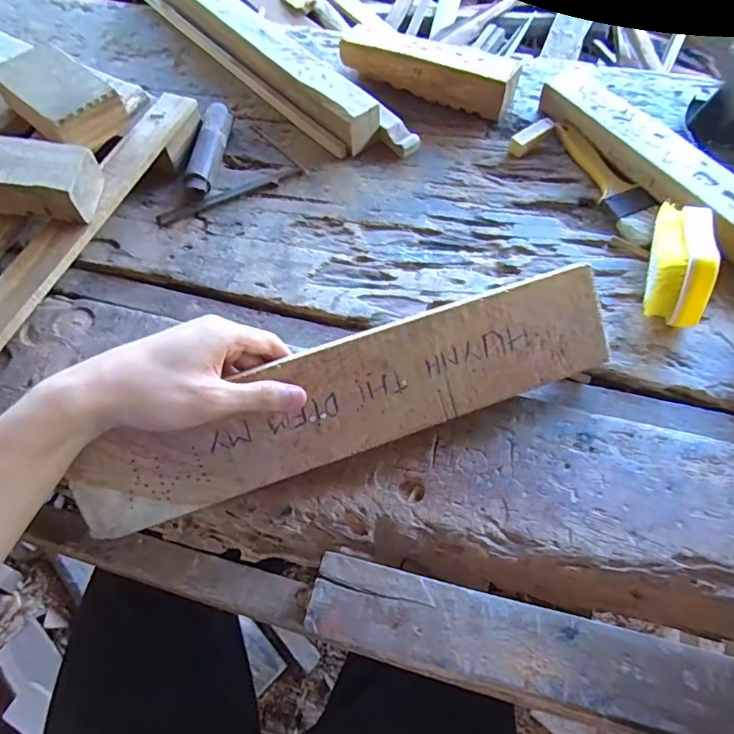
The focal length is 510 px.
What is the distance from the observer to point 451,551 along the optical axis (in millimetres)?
363

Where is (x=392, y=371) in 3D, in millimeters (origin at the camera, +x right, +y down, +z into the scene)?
(18, 3, 363)

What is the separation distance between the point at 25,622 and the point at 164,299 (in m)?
0.86

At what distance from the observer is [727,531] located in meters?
0.35

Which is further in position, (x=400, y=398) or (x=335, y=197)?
(x=335, y=197)

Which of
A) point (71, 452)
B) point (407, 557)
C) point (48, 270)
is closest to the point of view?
point (71, 452)

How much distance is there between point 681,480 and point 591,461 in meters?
0.06

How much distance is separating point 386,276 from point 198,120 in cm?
28.4

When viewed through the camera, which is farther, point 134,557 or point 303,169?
point 303,169

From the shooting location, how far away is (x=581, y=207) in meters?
0.52

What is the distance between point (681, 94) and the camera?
57.2 centimetres

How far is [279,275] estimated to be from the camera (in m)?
0.48

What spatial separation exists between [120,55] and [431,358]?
60.5cm

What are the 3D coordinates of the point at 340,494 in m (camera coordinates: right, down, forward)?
(-0.019, 0.093, 0.372)

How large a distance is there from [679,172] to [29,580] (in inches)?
49.03

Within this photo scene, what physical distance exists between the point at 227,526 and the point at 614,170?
49.9cm

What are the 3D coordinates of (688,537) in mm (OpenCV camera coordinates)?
(217, 115, 344)

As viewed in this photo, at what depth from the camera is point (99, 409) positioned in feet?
0.94

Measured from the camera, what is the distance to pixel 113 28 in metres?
0.68

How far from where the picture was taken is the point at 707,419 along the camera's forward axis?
0.40 meters

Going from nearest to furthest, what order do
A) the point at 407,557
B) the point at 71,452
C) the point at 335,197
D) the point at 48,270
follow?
the point at 71,452, the point at 407,557, the point at 48,270, the point at 335,197

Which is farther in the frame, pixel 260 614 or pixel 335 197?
pixel 335 197

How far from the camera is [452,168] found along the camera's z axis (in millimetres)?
539
